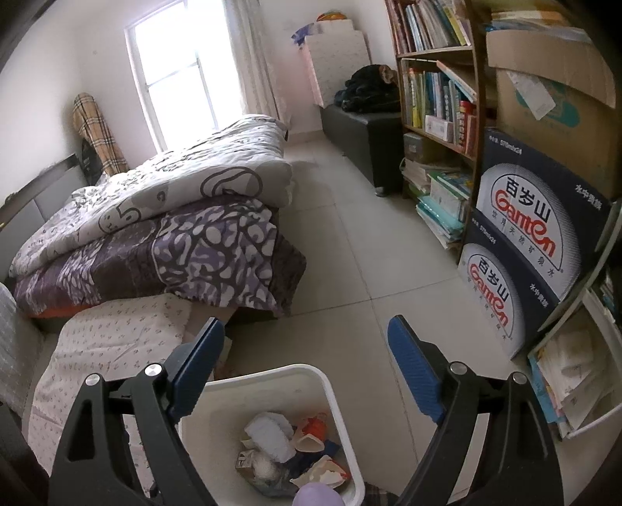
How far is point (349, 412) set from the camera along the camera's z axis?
453 mm

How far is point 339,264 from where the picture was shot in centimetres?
82.1

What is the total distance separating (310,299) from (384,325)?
23.8 centimetres

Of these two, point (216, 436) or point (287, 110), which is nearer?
point (216, 436)

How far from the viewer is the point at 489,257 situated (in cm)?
49.7

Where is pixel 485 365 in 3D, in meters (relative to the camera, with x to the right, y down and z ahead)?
(0.454, 0.272, 0.435)

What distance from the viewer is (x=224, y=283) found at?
1.542 ft

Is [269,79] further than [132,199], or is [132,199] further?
[269,79]

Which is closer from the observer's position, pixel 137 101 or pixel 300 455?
pixel 300 455

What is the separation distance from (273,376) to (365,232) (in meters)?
0.736

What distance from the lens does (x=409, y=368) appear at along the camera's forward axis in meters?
0.083

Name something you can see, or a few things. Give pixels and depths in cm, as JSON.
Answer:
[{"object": "black bench", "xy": [366, 129], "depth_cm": 88.6}, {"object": "trash", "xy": [272, 432], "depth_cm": 33.6}]

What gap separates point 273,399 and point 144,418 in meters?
0.349

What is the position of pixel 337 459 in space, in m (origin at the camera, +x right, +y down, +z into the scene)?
(0.062, 0.396, 0.347)

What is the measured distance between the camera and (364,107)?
1.014 m

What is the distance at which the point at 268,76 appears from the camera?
68.49 inches

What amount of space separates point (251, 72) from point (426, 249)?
6.985ft

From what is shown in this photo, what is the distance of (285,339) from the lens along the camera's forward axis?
0.638m
